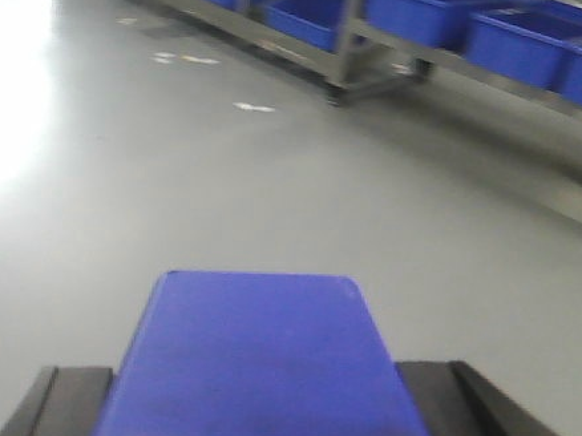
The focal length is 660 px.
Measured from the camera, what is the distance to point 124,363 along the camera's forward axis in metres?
0.099

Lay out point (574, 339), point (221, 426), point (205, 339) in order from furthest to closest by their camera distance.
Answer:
point (574, 339) > point (205, 339) > point (221, 426)

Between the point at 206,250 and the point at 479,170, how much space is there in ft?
3.388

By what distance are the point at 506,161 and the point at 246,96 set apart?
1065 mm

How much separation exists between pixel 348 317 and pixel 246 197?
6.518ft

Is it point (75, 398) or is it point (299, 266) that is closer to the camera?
point (75, 398)

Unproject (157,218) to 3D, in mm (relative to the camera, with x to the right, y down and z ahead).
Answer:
(-385, 2, 1878)

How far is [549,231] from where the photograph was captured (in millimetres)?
2106

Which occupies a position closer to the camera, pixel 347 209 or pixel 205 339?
pixel 205 339

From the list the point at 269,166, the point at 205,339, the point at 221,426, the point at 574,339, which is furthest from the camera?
the point at 269,166

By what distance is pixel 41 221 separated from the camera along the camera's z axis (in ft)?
5.589

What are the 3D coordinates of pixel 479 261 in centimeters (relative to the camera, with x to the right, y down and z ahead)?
(53.9, 12.5, 192.9)

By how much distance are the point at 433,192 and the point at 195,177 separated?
0.768 metres

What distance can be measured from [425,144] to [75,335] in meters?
1.484

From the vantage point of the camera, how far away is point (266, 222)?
1.995 metres

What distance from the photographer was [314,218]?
6.813 feet

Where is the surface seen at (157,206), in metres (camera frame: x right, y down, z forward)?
(-0.394, -0.034, 1.921)

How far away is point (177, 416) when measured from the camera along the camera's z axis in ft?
0.285

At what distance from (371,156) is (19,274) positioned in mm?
1314

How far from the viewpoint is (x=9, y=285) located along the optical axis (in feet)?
4.867

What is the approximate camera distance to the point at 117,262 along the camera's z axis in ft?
5.548

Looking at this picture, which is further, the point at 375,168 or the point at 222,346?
the point at 375,168

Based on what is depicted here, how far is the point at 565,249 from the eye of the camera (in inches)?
80.93
